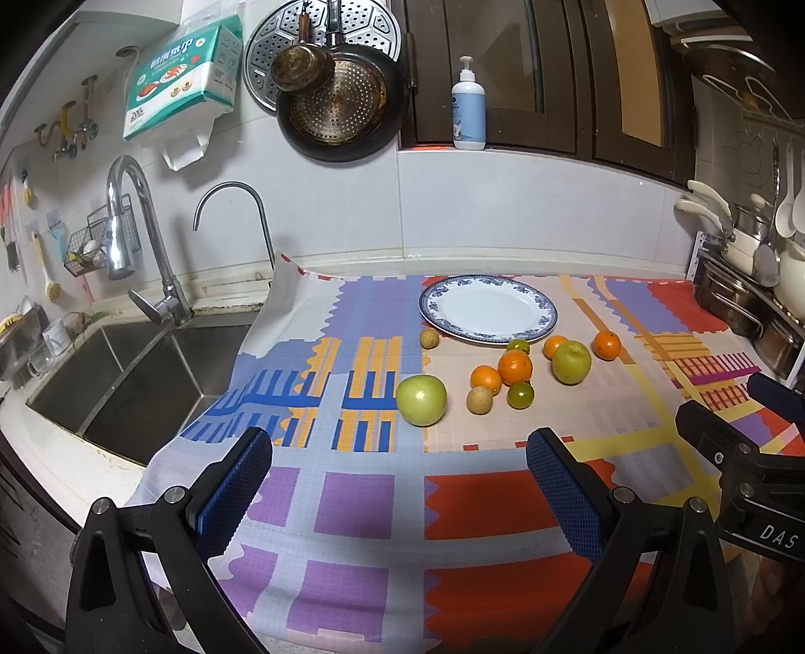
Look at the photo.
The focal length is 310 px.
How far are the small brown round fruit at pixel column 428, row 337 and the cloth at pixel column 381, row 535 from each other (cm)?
Estimated: 24.9 cm.
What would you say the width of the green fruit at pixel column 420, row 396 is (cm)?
Close to 4.7 cm.
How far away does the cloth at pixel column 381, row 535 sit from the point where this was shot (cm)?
20.5 cm or so.
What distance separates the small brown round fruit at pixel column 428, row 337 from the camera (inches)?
Depth: 15.5 in.
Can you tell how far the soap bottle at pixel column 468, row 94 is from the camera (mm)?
392 mm from the camera.
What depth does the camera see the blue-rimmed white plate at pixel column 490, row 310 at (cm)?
Roughly 47.5 cm.
